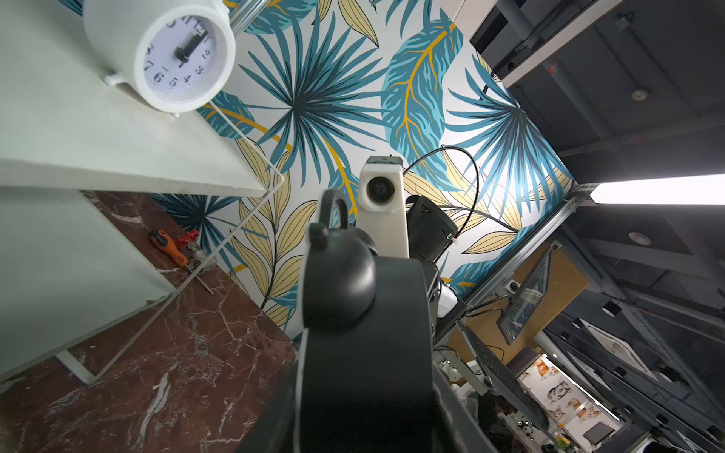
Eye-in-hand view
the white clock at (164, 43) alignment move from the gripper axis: 14.5 cm to the left, then 11.6 cm up
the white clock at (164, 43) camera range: 18.6 cm
